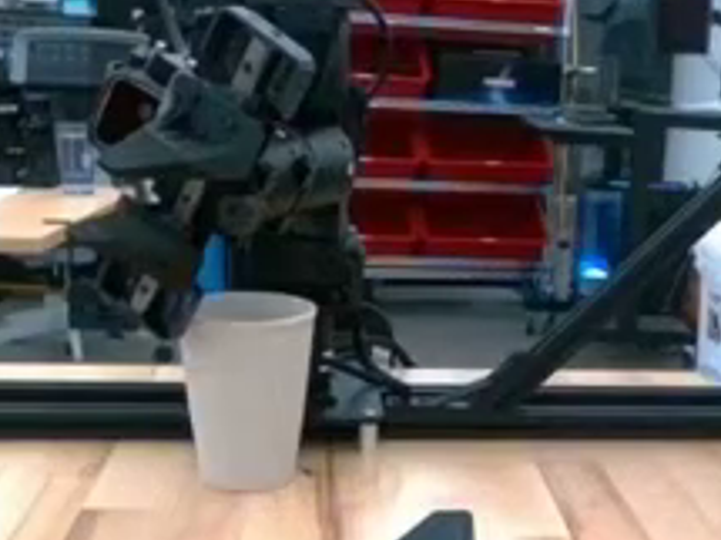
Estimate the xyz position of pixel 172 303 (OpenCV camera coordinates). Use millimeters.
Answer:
(-100, 20, 622)

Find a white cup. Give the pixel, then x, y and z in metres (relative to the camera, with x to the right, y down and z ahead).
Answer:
(249, 394), at (-0.063, 0.074, 0.652)

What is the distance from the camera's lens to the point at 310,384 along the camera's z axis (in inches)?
29.59

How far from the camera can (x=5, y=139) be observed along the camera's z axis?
124.35 inches

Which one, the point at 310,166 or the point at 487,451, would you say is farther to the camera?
the point at 487,451

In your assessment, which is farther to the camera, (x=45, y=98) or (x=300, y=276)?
(x=45, y=98)

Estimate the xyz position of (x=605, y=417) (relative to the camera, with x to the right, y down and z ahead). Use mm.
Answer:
(179, 108, 774)

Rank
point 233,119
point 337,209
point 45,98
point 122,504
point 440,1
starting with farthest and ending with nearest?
point 440,1
point 45,98
point 337,209
point 122,504
point 233,119

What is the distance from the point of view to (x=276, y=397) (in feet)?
2.162

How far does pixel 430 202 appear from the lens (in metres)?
4.312

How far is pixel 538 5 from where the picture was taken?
4.274m

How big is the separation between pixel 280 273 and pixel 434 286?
3.624 meters

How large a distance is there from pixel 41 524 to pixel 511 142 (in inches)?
148.64

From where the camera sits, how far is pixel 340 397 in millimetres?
779

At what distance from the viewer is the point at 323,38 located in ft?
2.150

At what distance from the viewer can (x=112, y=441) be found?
29.81 inches

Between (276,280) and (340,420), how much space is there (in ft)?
0.350

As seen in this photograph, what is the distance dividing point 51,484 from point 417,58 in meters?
3.719
